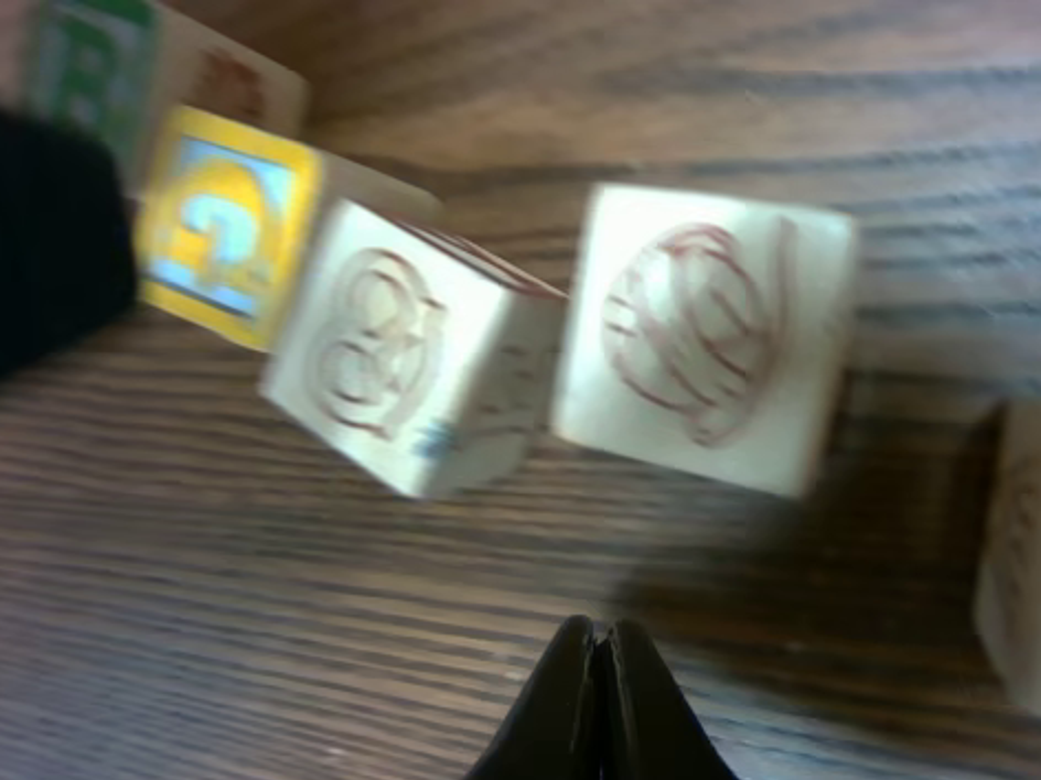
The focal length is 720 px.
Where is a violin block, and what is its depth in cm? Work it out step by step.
Location: (715, 276)
Endpoints: (571, 313), (843, 359)
Size in pixels = sqrt((843 - 571)^2 + (359 - 313)^2) = 276 px
Physical size ≈ 3.0 cm
Depth = focal length * physical size / size in pixels = 720 * 3.0 / 276 = 7.8 cm
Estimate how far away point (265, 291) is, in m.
0.099
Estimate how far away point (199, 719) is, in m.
0.148
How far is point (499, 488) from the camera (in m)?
0.121
